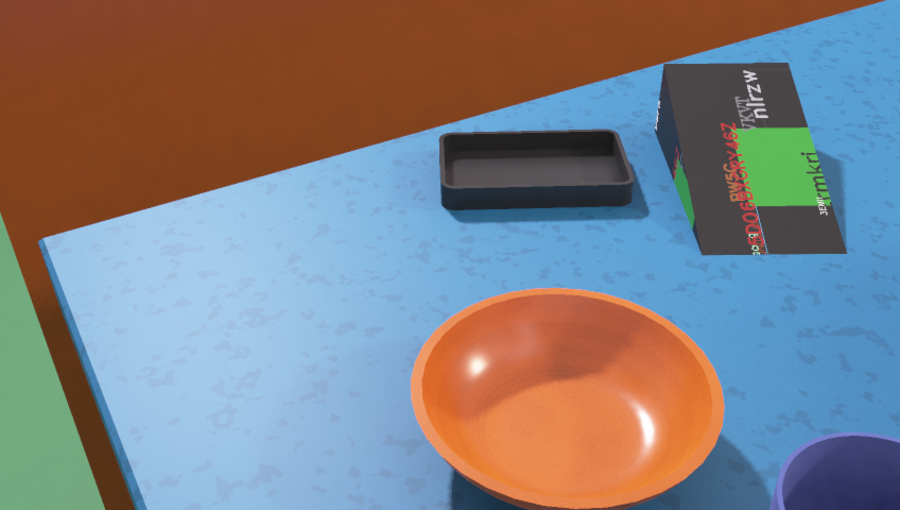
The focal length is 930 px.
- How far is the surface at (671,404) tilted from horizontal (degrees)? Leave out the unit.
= 47
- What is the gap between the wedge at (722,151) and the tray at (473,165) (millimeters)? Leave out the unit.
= 19
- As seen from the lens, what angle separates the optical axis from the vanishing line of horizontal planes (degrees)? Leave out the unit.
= 36
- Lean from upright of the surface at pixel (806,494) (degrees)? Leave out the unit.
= 3
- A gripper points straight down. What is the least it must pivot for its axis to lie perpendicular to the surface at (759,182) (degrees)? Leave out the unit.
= 19
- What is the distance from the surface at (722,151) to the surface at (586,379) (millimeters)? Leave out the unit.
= 132
